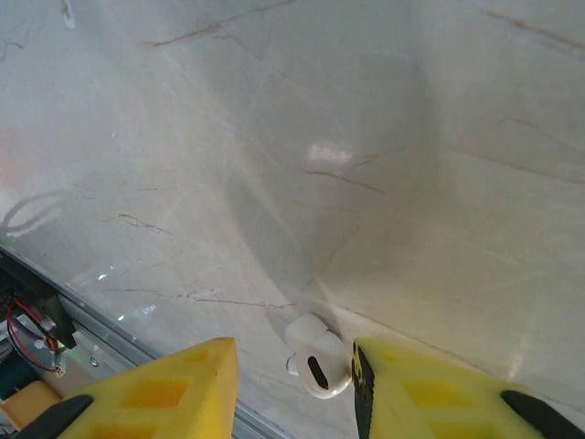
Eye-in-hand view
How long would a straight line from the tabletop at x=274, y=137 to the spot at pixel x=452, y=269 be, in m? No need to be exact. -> About 0.05 m
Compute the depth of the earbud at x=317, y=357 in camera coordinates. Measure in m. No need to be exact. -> About 0.10 m
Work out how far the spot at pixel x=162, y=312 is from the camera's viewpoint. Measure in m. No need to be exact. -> About 0.17 m
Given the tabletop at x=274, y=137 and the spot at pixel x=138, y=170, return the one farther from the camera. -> The spot at pixel x=138, y=170
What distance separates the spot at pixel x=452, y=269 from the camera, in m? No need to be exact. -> About 0.07 m
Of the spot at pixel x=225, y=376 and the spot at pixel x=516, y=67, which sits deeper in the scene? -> The spot at pixel x=225, y=376
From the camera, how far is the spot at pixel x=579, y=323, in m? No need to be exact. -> About 0.06 m
